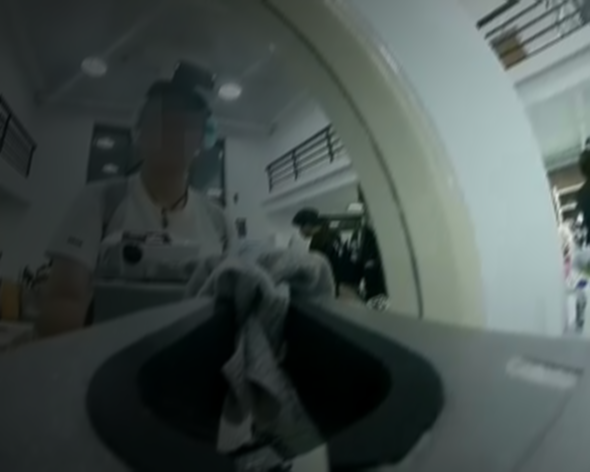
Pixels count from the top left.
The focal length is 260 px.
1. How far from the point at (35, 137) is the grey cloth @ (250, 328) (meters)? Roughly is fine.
6.26 m
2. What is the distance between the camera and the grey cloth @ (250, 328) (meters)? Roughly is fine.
0.10 m
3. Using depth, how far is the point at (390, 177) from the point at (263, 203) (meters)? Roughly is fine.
6.36 m
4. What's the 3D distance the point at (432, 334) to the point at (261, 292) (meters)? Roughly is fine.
0.06 m
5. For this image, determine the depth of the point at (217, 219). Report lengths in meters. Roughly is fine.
0.62 m
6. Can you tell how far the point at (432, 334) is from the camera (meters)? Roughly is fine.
0.07 m
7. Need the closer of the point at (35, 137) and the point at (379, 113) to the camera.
The point at (379, 113)
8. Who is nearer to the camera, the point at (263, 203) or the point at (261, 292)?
The point at (261, 292)
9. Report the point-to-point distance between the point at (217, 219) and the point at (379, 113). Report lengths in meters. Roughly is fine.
0.51 m
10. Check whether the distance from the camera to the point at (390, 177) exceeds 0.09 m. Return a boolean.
True
